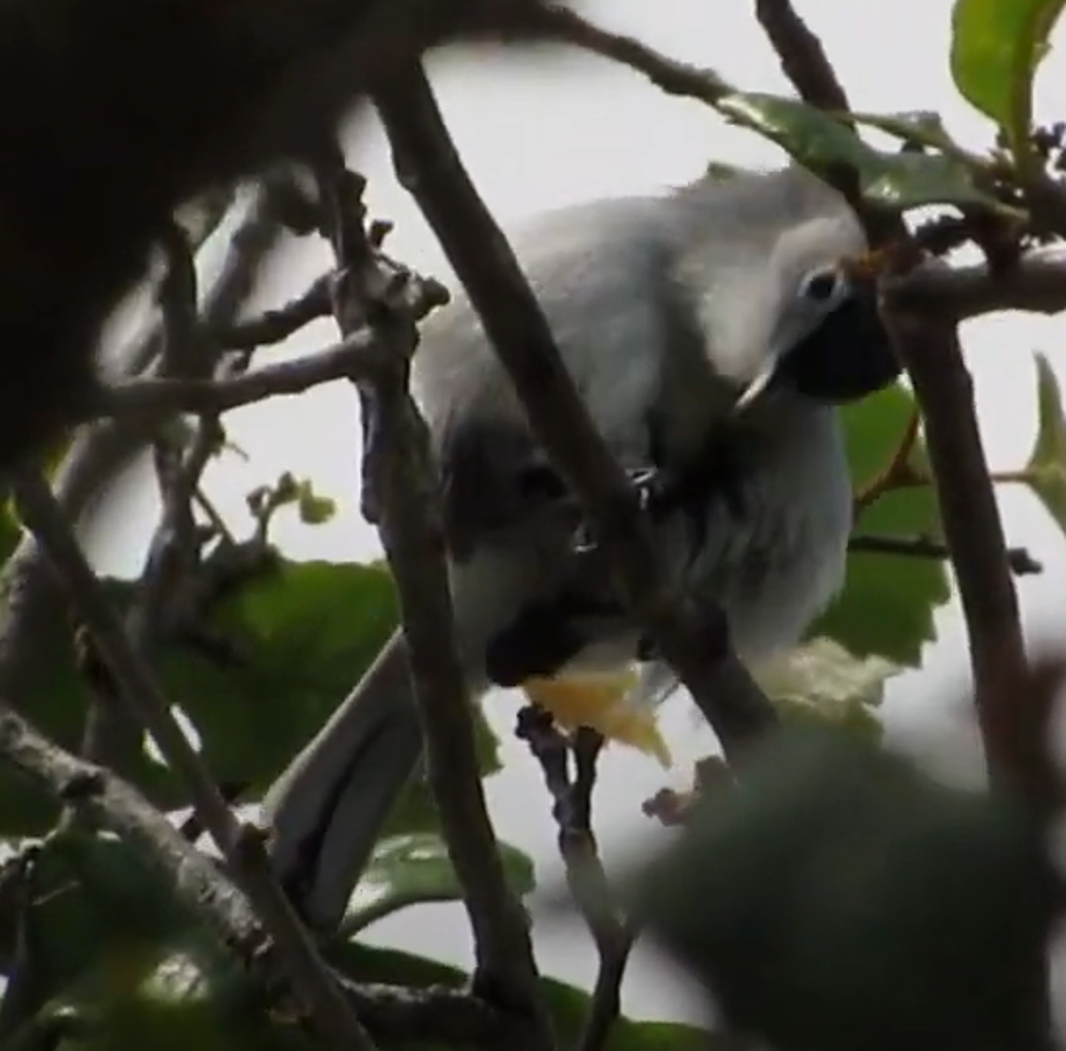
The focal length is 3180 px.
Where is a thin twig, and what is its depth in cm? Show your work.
Position in the image: (429, 611)
Opposite edges: (336, 158), (538, 1048)
Size in pixels = √((538 - 336)² + (1048 - 158)²) = 913 px
Real size ≈ 9.7 cm
Depth = focal length × real size / size in pixels = 3180 × 9.7 / 913 = 33.8 cm
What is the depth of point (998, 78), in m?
0.279
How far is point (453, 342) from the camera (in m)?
0.488
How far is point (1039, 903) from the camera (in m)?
0.192
